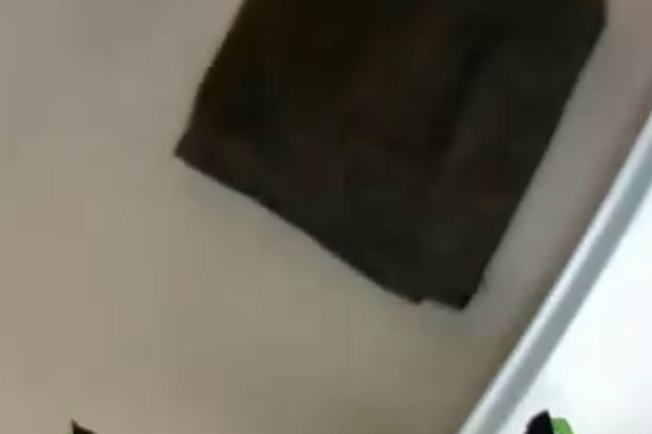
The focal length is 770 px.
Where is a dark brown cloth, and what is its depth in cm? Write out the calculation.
Location: (395, 84)
Endpoints: (238, 16), (537, 163)
Apparent size = √((537 - 238)² + (163 - 16)²) = 333 px
Actual size ≈ 16.0 cm
Depth = focal length × actual size / apparent size = 770 × 16.0 / 333 = 37.0 cm
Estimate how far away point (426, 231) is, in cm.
33.2
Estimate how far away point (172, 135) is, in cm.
38.2
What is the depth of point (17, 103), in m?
0.408
